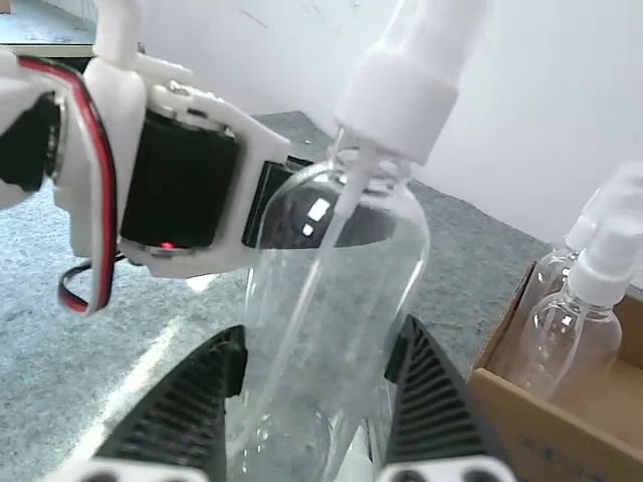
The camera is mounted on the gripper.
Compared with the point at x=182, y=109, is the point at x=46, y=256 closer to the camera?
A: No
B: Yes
A
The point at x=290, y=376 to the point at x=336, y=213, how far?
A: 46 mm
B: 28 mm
A
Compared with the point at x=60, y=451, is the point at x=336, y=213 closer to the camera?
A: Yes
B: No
A
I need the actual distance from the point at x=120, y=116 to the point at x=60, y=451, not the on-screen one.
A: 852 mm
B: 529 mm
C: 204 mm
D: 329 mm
C
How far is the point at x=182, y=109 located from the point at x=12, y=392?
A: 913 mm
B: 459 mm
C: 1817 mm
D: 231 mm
D
